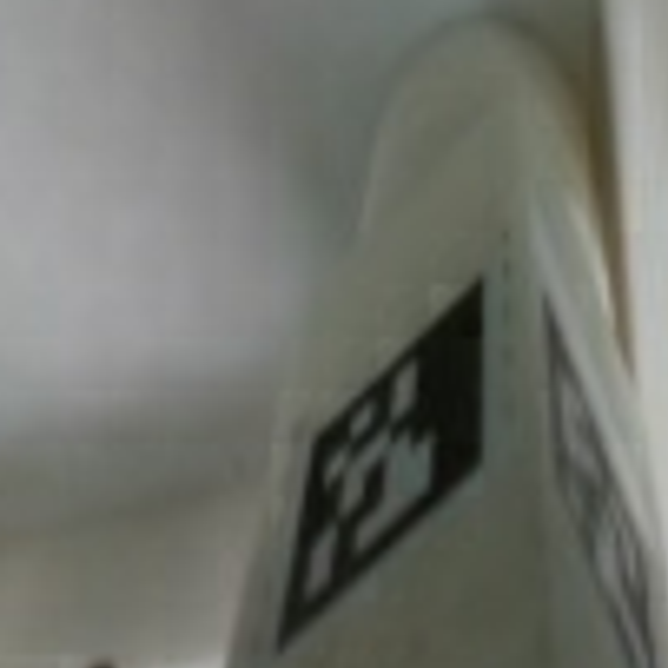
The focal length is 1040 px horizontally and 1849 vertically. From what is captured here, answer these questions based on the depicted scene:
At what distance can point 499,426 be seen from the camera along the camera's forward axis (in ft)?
0.276

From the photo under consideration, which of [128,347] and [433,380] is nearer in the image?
[433,380]

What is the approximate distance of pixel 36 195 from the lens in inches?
6.32

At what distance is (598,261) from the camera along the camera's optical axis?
128 mm

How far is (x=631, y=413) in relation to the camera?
0.392 ft

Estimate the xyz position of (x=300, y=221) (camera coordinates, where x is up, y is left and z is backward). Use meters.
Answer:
(0.009, 0.005, -0.156)

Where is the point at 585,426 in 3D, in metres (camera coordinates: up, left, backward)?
(-0.005, -0.023, -0.095)

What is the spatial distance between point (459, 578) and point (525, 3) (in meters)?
0.078

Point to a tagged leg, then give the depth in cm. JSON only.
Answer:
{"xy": [406, 453], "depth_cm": 9.3}

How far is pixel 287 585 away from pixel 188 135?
0.068 m

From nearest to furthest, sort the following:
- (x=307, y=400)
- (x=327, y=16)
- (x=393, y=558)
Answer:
(x=393, y=558) → (x=307, y=400) → (x=327, y=16)

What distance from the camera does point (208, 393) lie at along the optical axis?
165 mm

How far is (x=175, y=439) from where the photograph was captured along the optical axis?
16.8 centimetres

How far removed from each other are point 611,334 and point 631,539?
0.088ft

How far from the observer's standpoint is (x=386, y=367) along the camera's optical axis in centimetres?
10.6

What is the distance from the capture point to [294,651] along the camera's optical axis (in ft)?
0.289

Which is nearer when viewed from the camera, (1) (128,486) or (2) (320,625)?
(2) (320,625)

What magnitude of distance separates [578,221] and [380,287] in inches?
0.99
